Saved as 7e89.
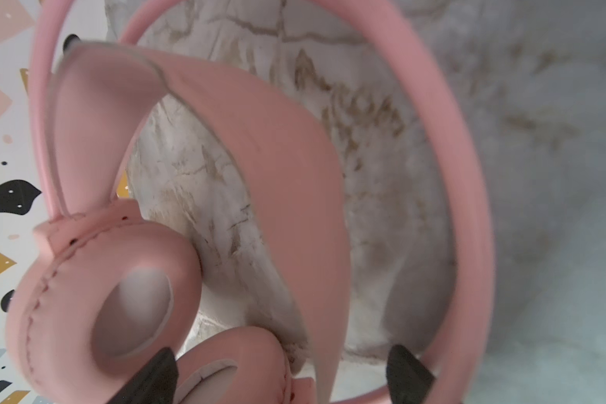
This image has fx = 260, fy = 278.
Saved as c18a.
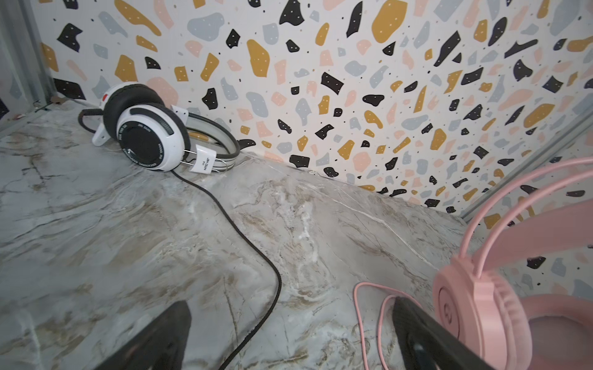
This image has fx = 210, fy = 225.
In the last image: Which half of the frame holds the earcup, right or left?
Left
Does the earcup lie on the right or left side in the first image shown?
Left
